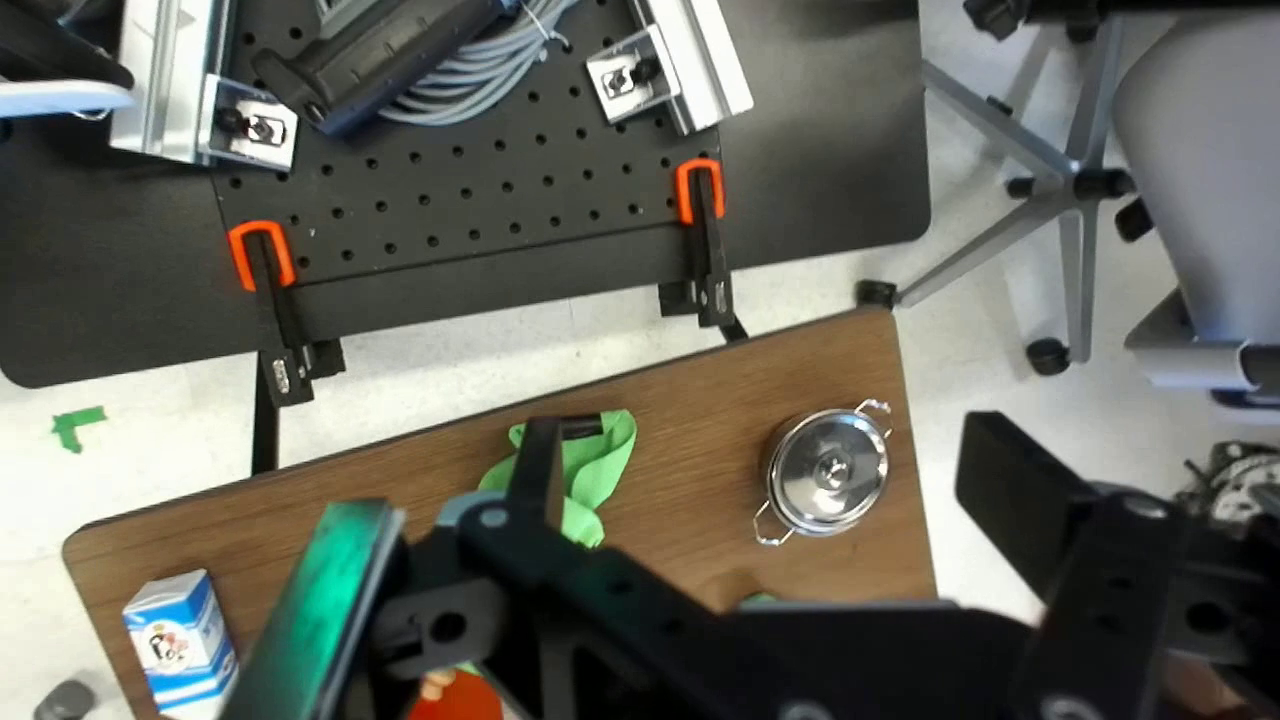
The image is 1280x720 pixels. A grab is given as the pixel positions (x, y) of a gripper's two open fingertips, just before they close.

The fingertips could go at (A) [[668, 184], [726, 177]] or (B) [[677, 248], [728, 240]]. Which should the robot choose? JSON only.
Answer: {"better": "B", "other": "slips"}

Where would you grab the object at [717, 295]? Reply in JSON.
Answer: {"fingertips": [[674, 247], [731, 240]]}

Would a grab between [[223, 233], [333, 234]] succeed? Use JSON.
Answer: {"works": false, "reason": "slips"}

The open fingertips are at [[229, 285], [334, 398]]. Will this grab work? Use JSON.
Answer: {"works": false, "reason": "slips"}

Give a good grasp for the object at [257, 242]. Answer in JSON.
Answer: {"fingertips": [[249, 316], [308, 309]]}

